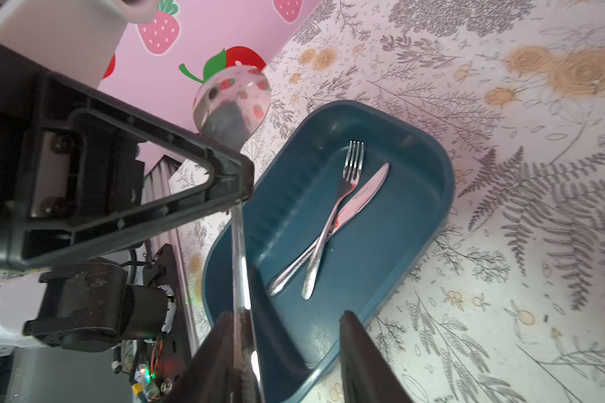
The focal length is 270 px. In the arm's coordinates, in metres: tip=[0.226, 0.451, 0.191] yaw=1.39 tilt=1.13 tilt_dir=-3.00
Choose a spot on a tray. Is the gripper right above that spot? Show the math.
Tray: pixel (381, 243)
Spot straight below the gripper: (284, 328)
Offset right in the image: about -0.003 m
Offset up in the image: about 0.077 m
Image right, in the arm's axes = (cos(yaw), sin(yaw)) = (cos(1.39), sin(1.39)) = (0.180, 0.984)
Image up, in the arm's axes = (-sin(yaw), cos(yaw)) = (-0.984, 0.180)
Move = offset right * image right + offset up * image up = -0.003 * (0.180, 0.984) + 0.077 * (-0.984, 0.180) = (-0.076, 0.011) m
Target = tip + move = (0.226, 0.451) + (-0.076, 0.011) = (0.150, 0.462) m
Length of the move = sqrt((-0.076)^2 + 0.011^2) = 0.077 m
Lined up (within 0.02 m)? 0.077 >= 0.02, so no
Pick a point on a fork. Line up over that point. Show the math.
Fork: pixel (354, 156)
Spot straight below the gripper: (284, 328)
Offset right in the image: about -0.012 m, after correcting for the viewing angle (in raw pixels, the point is right of the landing spot)
Offset up in the image: about 0.170 m
Image right, in the arm's axes = (cos(yaw), sin(yaw)) = (cos(1.39), sin(1.39)) = (0.180, 0.984)
Image up, in the arm's axes = (-sin(yaw), cos(yaw)) = (-0.984, 0.180)
Move = offset right * image right + offset up * image up = -0.012 * (0.180, 0.984) + 0.170 * (-0.984, 0.180) = (-0.169, 0.019) m
Target = tip + move = (0.226, 0.451) + (-0.169, 0.019) = (0.057, 0.470) m
Length of the move = sqrt((-0.169)^2 + 0.019^2) = 0.170 m
Lined up to begin with (within 0.02 m)? 0.170 >= 0.02, so no
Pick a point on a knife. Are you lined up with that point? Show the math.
Knife: pixel (360, 200)
Spot straight below the gripper: (284, 328)
Offset right in the image: about -0.015 m, after correcting for the viewing angle (in raw pixels, the point is right of the landing spot)
Offset up in the image: about 0.122 m
Image right, in the arm's axes = (cos(yaw), sin(yaw)) = (cos(1.39), sin(1.39)) = (0.180, 0.984)
Image up, in the arm's axes = (-sin(yaw), cos(yaw)) = (-0.984, 0.180)
Move = offset right * image right + offset up * image up = -0.015 * (0.180, 0.984) + 0.122 * (-0.984, 0.180) = (-0.123, 0.007) m
Target = tip + move = (0.226, 0.451) + (-0.123, 0.007) = (0.103, 0.458) m
Length of the move = sqrt((-0.123)^2 + 0.007^2) = 0.123 m
Lined up (within 0.02 m)? 0.123 >= 0.02, so no
